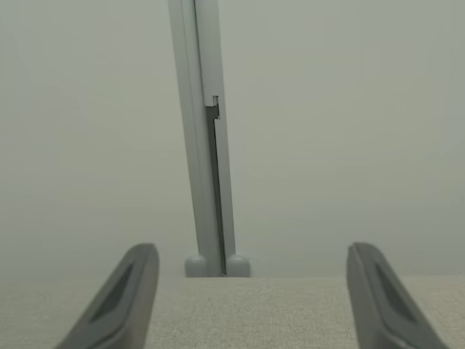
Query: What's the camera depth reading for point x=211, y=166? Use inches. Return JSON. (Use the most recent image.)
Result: {"result_in": 29.5}
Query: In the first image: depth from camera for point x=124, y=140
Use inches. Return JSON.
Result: {"result_in": 29.1}
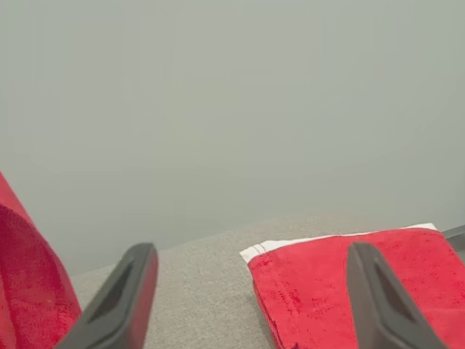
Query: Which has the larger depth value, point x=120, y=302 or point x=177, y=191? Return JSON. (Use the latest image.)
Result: {"result": "point x=177, y=191"}
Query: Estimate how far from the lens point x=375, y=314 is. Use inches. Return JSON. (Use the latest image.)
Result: {"result_in": 3.2}
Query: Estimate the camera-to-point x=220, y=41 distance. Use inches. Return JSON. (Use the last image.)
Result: {"result_in": 28.8}
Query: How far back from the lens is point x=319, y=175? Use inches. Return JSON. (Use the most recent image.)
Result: {"result_in": 33.6}
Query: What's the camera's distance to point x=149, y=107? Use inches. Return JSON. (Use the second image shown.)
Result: {"result_in": 28.6}
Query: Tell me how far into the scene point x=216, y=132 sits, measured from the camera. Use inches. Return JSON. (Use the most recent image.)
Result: {"result_in": 30.3}
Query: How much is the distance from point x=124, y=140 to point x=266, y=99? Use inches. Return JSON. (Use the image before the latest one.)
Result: {"result_in": 9.0}
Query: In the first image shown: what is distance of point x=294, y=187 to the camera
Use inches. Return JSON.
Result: {"result_in": 28.7}
